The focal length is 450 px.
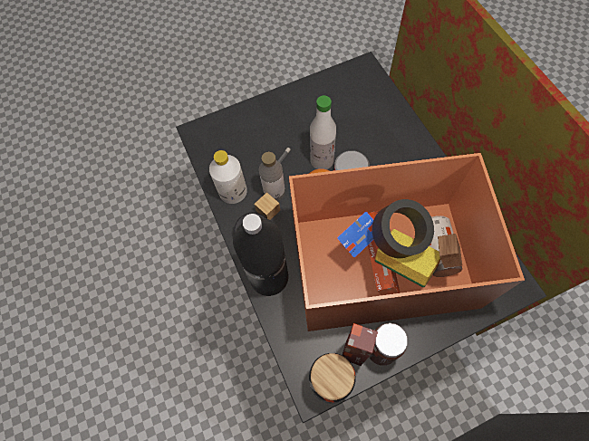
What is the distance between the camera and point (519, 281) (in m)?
0.768

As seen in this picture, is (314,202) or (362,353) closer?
(362,353)

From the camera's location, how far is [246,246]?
2.509ft

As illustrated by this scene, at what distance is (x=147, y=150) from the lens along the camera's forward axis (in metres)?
2.017

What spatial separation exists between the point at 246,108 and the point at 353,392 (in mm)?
760

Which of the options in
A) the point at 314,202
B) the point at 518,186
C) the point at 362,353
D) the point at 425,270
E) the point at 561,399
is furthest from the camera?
the point at 561,399

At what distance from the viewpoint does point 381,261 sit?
899 mm

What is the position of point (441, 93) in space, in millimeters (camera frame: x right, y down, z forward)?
(398, -343, 1195)

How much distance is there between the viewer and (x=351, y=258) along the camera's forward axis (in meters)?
1.021

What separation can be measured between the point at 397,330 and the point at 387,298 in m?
0.103

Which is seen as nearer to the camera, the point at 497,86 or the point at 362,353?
the point at 362,353

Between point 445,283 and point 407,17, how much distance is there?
723mm

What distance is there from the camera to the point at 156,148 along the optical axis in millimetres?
2021

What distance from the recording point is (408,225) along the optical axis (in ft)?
3.437

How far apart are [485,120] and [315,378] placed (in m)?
0.722

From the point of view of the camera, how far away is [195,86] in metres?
2.156

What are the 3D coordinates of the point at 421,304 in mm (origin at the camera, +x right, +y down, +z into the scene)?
(243, 161, 849)
